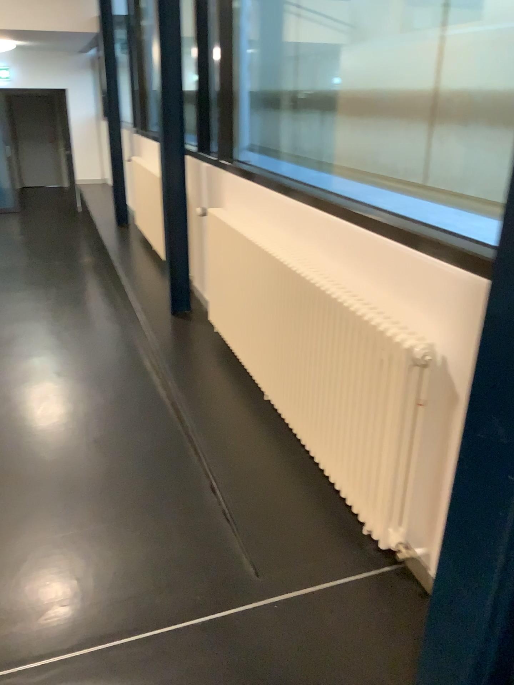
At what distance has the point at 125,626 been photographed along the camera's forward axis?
171 cm

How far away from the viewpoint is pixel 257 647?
1.67 m

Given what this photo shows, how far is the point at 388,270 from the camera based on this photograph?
1879 mm

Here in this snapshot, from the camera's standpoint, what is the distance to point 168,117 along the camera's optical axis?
3.78 meters

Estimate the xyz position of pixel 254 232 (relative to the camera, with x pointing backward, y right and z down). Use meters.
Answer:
(-2.87, -0.01, -0.52)

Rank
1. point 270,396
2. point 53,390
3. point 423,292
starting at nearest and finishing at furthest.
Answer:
point 423,292 → point 270,396 → point 53,390

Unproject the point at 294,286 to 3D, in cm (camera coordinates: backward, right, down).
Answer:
(-236, 16, -20)

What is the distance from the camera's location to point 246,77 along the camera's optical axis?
3725 millimetres

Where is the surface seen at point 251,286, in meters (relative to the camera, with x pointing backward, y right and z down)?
(-2.88, -0.02, -0.25)

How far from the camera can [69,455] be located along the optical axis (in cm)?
268

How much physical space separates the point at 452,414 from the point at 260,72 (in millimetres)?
2683

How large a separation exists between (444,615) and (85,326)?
3.72 meters

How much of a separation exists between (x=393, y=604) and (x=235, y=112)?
3226mm

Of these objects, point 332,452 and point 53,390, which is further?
point 53,390

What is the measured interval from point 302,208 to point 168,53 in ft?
6.19

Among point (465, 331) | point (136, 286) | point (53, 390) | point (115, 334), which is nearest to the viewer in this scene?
point (465, 331)

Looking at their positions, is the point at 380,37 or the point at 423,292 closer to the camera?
the point at 423,292

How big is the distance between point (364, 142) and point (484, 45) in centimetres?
71

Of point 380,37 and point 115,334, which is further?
point 115,334

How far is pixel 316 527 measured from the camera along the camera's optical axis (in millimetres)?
2113

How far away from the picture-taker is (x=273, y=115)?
325 centimetres

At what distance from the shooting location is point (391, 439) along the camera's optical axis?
1.82 m

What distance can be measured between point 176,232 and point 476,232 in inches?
103
